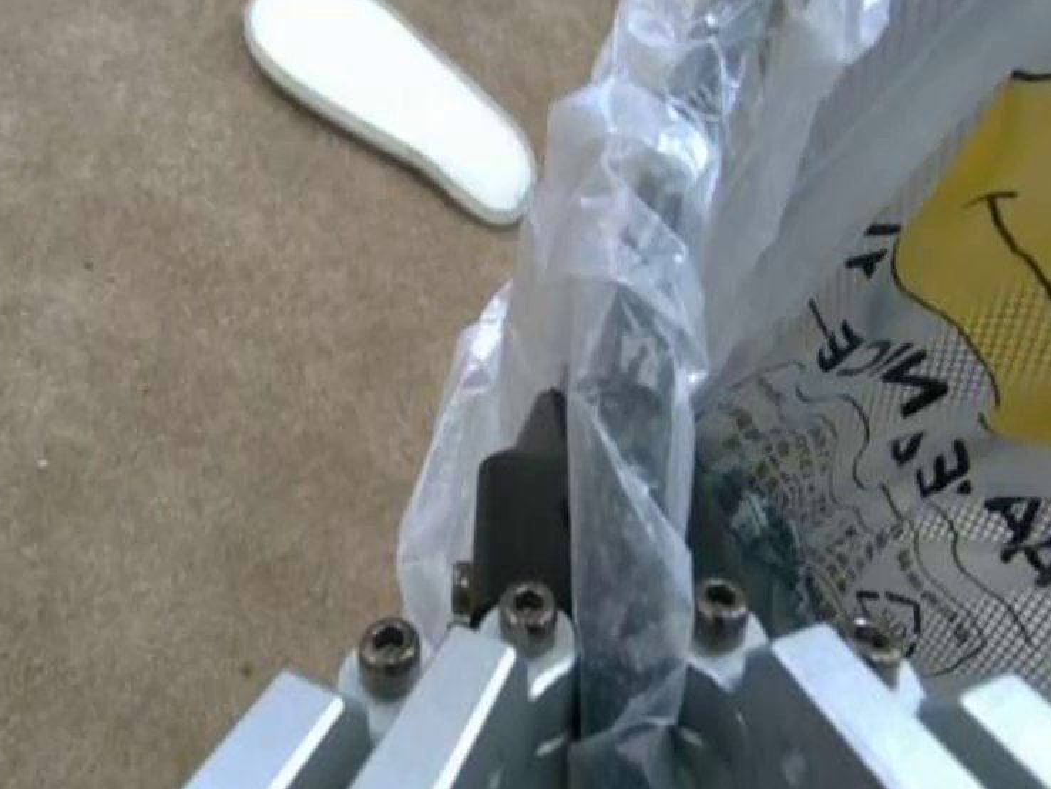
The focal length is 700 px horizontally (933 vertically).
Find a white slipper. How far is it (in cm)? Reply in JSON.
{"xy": [325, 36], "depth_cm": 56.8}
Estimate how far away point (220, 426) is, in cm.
43.5
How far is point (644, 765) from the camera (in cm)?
9.8
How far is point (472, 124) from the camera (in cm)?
58.1
